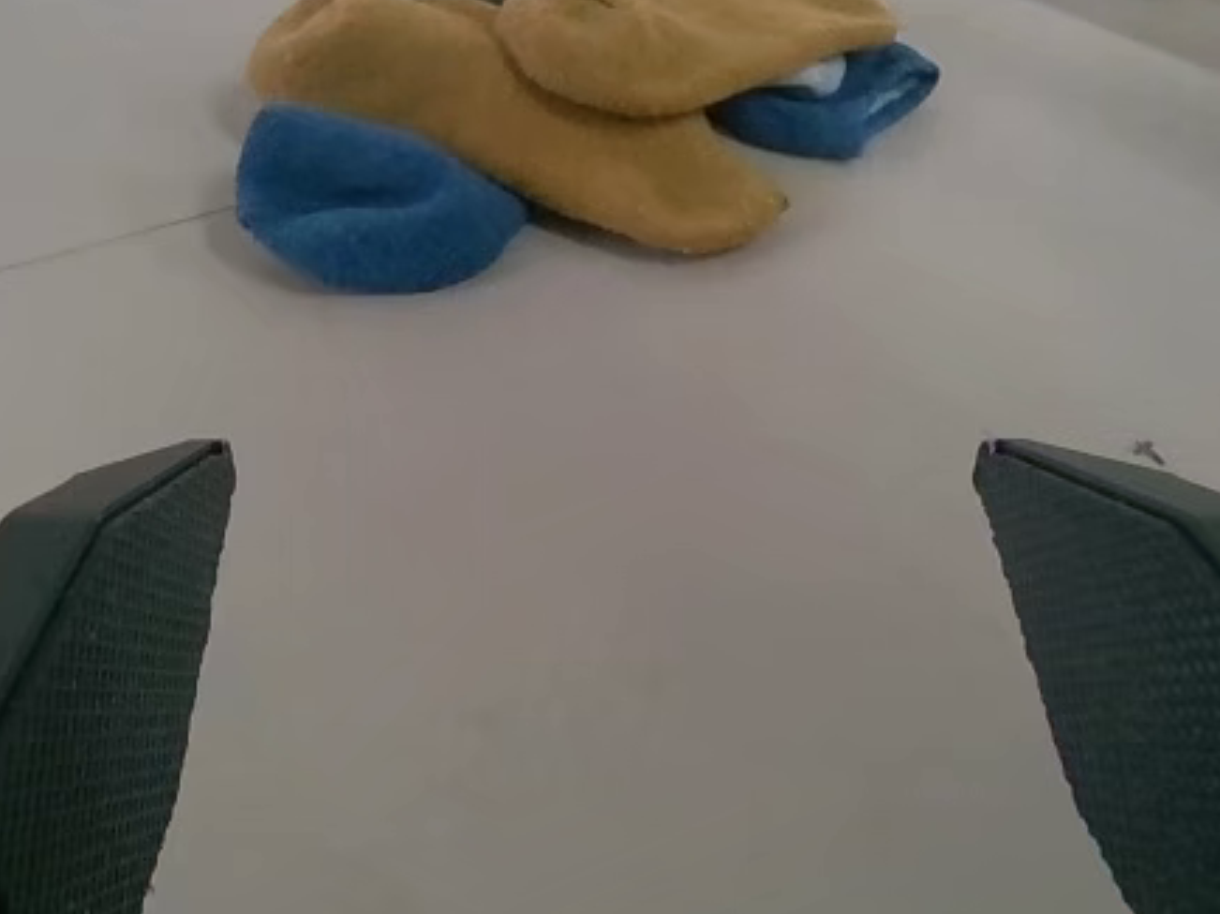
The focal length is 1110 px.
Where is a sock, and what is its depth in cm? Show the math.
Position in the image: (380, 57)
Opposite edges: (286, 14), (780, 210)
Size in pixels = √((780 - 286)² + (210 - 14)²) = 531 px
Actual size ≈ 16.9 cm
Distance = focal length × actual size / size in pixels = 1110 × 16.9 / 531 = 35.3 cm
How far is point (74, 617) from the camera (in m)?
0.069
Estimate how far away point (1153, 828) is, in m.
0.076
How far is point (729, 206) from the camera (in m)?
0.324
